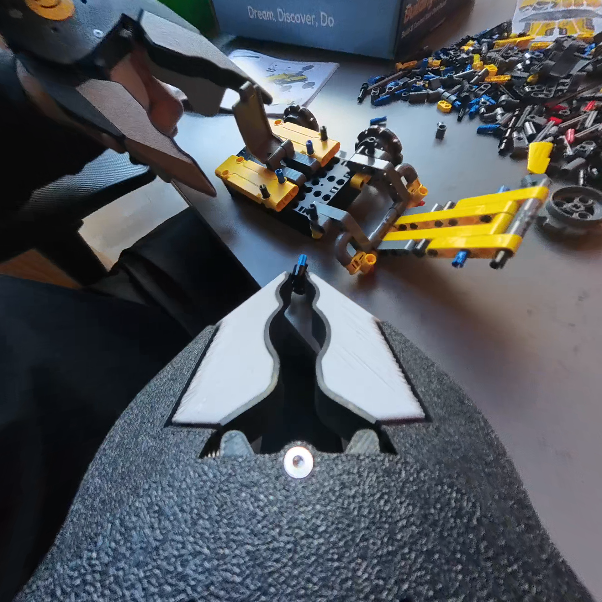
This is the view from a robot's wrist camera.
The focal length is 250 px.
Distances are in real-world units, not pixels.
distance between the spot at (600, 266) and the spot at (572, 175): 7.9 centimetres
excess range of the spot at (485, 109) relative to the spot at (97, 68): 5.2 centimetres
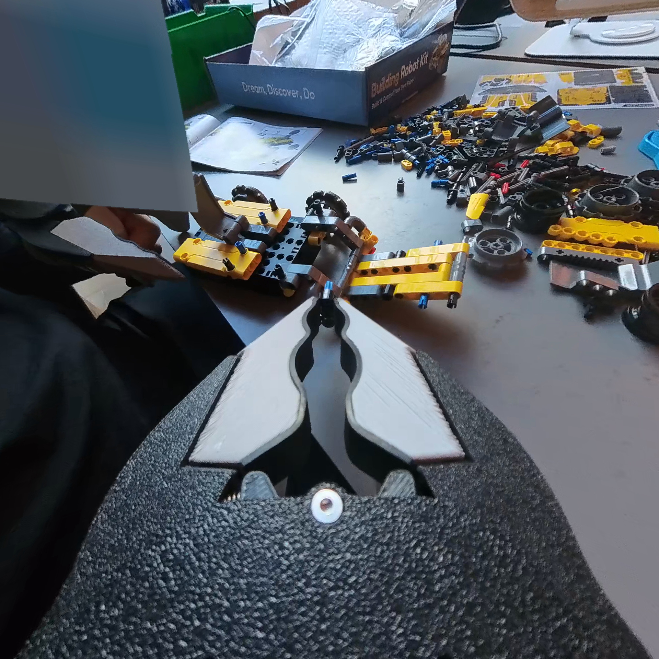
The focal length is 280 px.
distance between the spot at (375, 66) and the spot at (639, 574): 45.6 centimetres
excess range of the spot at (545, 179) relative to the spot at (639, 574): 13.6 centimetres
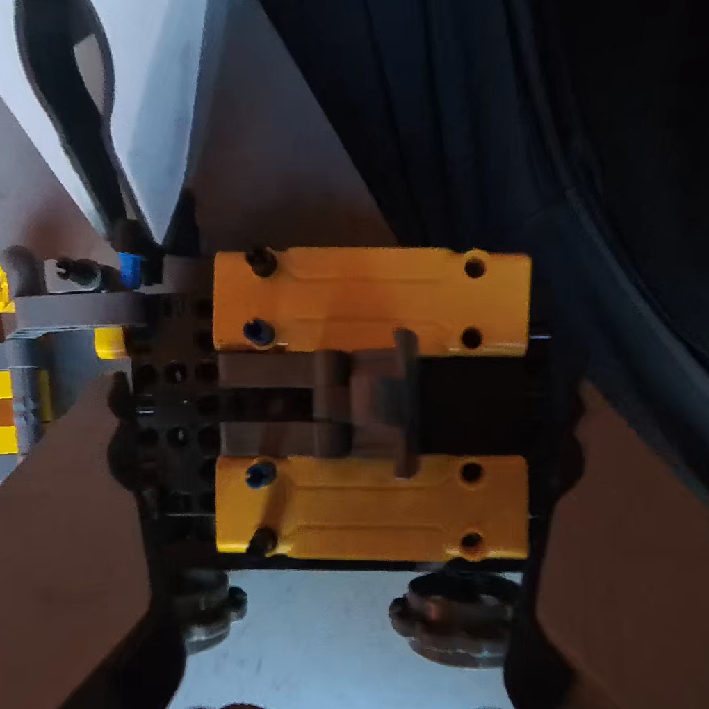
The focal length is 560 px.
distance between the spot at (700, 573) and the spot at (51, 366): 17.2 centimetres
